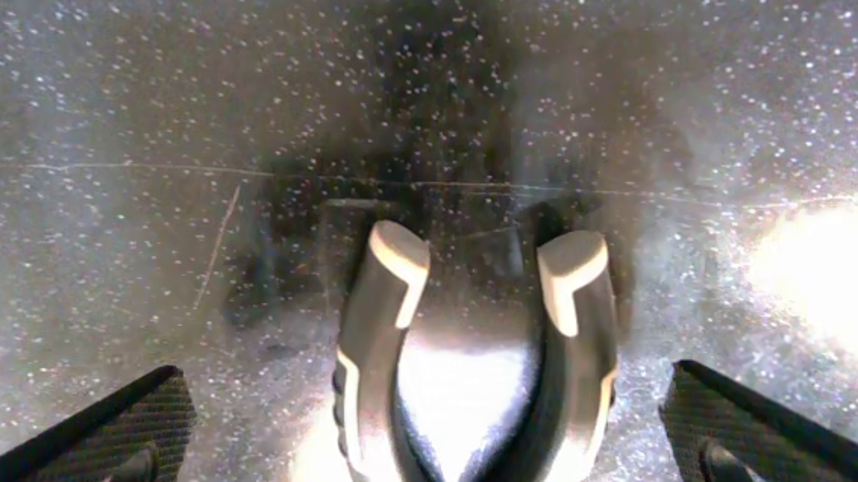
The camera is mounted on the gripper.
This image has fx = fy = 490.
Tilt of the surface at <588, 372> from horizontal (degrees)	6
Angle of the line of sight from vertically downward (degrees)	22
